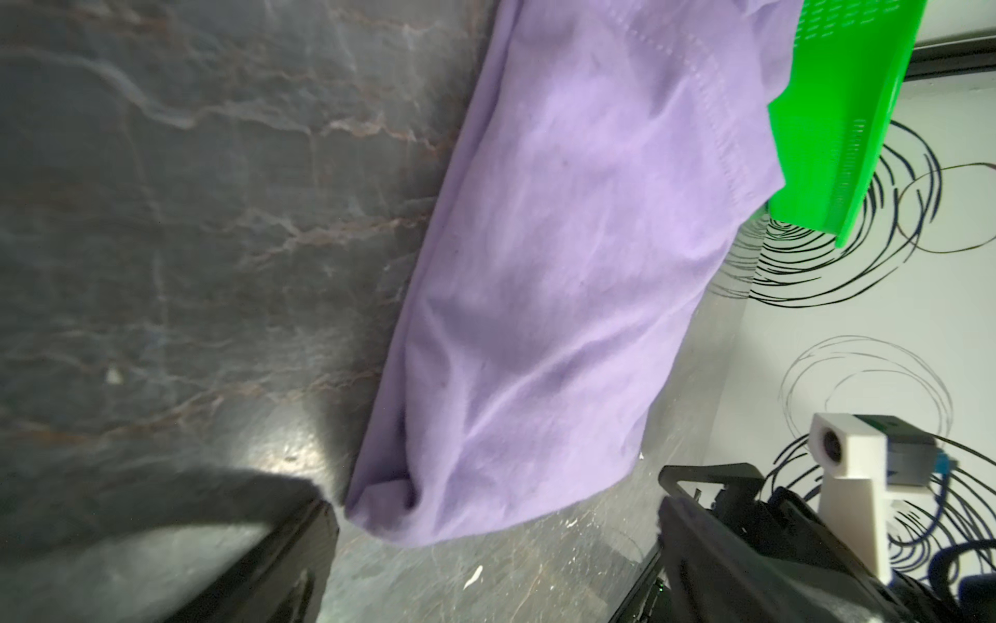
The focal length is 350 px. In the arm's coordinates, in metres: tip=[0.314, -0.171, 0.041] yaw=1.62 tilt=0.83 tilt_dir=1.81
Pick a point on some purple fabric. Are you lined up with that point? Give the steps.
Purple fabric: pixel (613, 167)
Going straight down, the gripper lands at: (457, 481)
Offset right in the image ≈ 0.054 m
Offset up in the image ≈ 0.083 m
Image right, in the arm's axes = (cos(yaw), sin(yaw)) = (cos(1.62), sin(1.62)) = (-0.049, 0.999)
Image up, in the arm's axes = (-sin(yaw), cos(yaw)) = (-0.999, -0.049)
Move = offset right × image right + offset up × image up = 0.054 × (-0.049, 0.999) + 0.083 × (-0.999, -0.049) = (-0.086, 0.050) m
Goal = tip + move = (0.314, -0.171) + (-0.086, 0.050) = (0.228, -0.121) m
Distance to move = √((-0.086)² + 0.050²) = 0.099 m
Lined up (within 0.02 m)? 0.099 ≥ 0.02, so no
